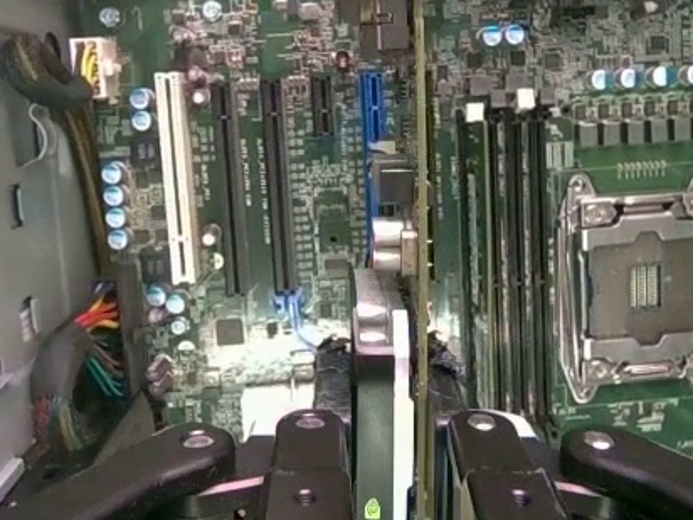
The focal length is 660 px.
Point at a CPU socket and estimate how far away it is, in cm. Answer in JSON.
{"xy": [643, 256], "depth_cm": 28.8}
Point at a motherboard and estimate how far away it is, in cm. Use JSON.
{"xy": [631, 100], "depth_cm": 28.2}
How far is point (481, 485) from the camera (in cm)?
8.6
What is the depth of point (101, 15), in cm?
26.9
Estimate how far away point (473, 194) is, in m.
0.27
